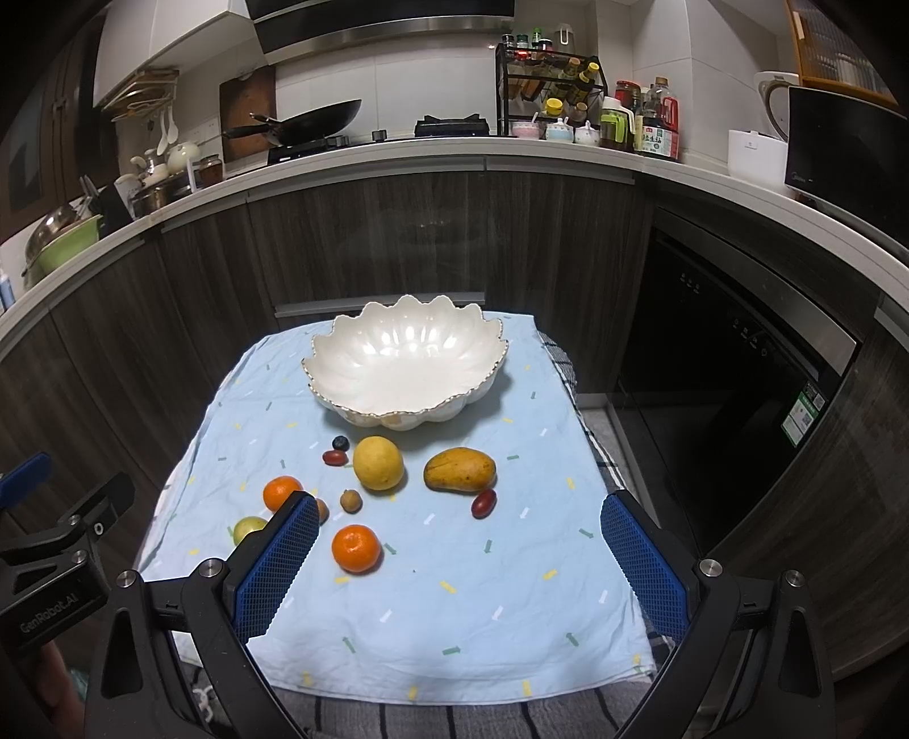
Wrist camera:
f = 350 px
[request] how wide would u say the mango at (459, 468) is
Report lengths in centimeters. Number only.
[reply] 4.8
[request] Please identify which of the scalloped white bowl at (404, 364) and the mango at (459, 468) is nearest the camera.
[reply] mango
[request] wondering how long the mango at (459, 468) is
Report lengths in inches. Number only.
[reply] 3.0
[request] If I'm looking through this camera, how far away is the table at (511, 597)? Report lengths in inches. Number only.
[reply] 10.6
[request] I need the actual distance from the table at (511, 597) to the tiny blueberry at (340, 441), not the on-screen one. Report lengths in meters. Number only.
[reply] 0.267
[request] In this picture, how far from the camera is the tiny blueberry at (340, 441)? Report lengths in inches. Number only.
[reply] 16.2
